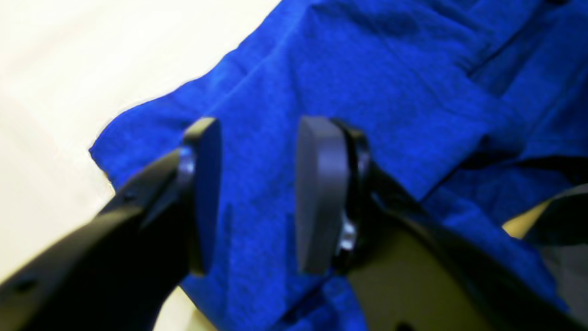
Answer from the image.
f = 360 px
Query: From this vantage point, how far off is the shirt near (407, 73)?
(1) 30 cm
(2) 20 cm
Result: 2
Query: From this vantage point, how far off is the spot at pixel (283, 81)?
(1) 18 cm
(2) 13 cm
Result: 1
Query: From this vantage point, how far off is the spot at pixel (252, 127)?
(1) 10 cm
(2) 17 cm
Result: 2
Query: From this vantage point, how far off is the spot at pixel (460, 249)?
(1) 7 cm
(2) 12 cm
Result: 1
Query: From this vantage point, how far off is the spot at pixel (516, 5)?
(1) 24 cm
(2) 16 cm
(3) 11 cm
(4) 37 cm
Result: 1
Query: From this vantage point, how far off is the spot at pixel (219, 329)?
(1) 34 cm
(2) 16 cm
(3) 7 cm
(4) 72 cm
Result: 2
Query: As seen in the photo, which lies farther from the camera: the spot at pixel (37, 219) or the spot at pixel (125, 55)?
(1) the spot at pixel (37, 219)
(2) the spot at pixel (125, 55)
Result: 2
